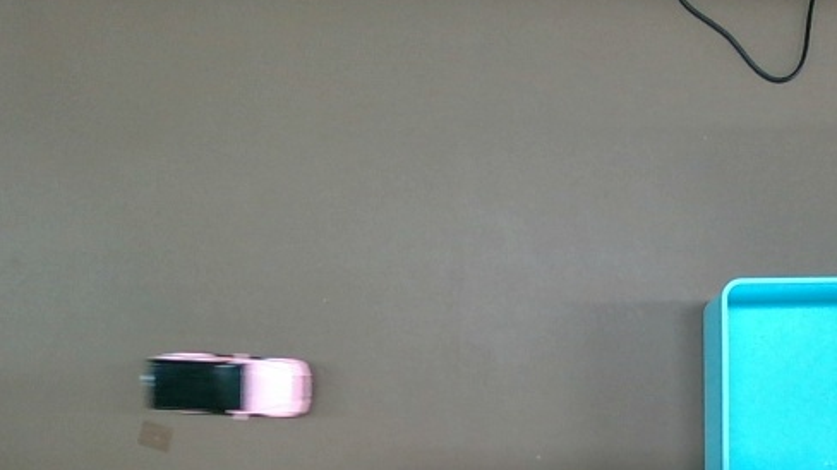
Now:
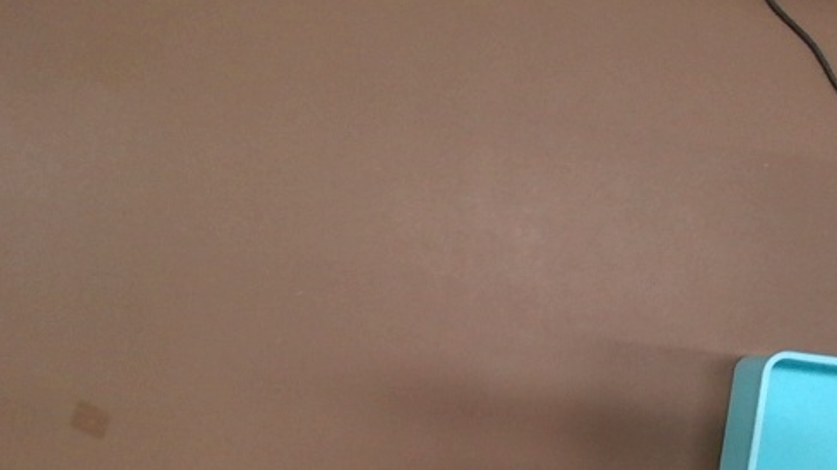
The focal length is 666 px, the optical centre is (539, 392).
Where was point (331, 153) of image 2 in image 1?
[338, 178]
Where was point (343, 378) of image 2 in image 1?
[370, 367]
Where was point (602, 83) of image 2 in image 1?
[557, 89]
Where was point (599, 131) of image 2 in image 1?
[560, 129]
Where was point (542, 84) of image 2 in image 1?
[507, 97]
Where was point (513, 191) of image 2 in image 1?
[495, 188]
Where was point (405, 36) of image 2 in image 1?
[388, 74]
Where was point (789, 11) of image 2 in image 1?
[703, 9]
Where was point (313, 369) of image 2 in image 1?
[343, 364]
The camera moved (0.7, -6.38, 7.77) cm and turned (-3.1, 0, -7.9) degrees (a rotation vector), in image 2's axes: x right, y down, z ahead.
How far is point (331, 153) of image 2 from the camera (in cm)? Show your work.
In image 1: (338, 178)
Lens distortion: small
Corrected for the turn = (338, 178) rotated by (3.1, 0, 7.9) degrees = (368, 111)
Shift in y = 111 - 153 = -42 px
Pixels from centre = 111 - 392 = -281 px
Depth = (focal length · move down - pixels from centre · move ahead) / shift = (666 · (-6.38) - (-281) · 7.77) / (-42) = (-4249.08 - (-2183.37)) / (-42) = -2065.71 / (-42) = 49.2 cm
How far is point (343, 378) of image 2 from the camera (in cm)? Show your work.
In image 1: (370, 367)
Lens distortion: small
Corrected for the turn = (370, 367) rotated by (3.1, 0, 7.9) degrees = (377, 308)
Shift in y = 308 - 378 = -70 px
Pixels from centre = 308 - 392 = -84 px
Depth = (focal length · move down - pixels from centre · move ahead) / shift = (666 · (-6.38) - (-84) · 7.77) / (-70) = (-4249.08 - (-652.68)) / (-70) = -3596.4 / (-70) = 51.4 cm
